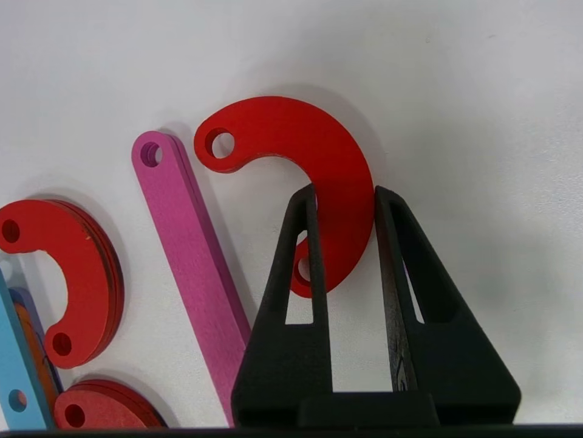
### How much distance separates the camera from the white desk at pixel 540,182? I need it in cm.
Around 10.8 centimetres.

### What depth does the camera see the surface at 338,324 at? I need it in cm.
Its depth is about 13.1 centimetres.

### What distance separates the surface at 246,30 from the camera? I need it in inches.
5.4 inches, roughly.

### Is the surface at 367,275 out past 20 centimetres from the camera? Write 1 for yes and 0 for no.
0

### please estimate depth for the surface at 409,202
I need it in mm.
Approximately 121 millimetres.

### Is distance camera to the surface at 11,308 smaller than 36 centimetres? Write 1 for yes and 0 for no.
1

